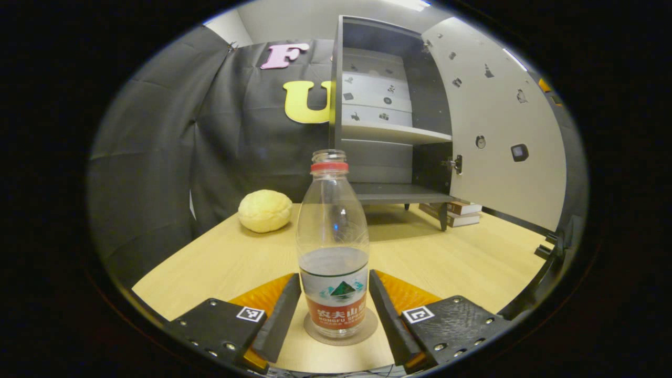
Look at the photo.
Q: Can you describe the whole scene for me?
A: A clear plastic bottle with a red and white label stands on a light wooden surface between the jaws of a gripper. Behind it are a round pale yellow object, an open grey and white cabinet, and what look like some stacked books. Dark fabric hangs at the back, with a pink letter F and a yellow letter U on it.
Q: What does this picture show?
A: A gripper's two jaws are on either side of a clear plastic bottle on a light wooden table, with an open cabinet behind it.
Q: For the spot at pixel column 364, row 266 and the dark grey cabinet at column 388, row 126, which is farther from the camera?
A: The dark grey cabinet at column 388, row 126.
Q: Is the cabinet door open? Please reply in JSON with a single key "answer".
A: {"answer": "yes"}
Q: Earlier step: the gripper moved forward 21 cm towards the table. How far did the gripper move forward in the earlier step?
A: 21 cm
